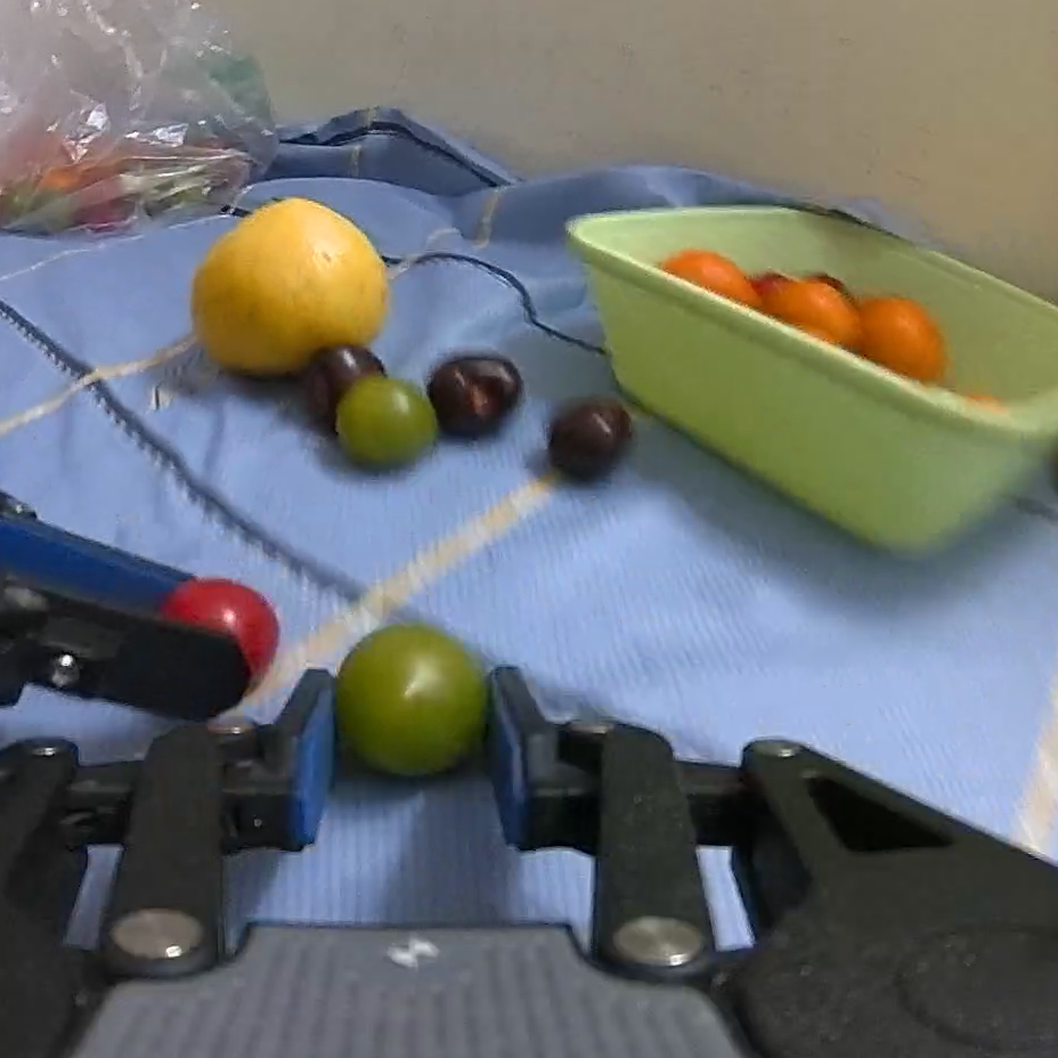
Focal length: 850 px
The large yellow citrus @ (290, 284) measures 6.3 cm across.
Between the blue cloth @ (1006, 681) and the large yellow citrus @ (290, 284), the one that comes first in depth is the blue cloth.
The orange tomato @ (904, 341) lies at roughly 25.8 cm from the camera.
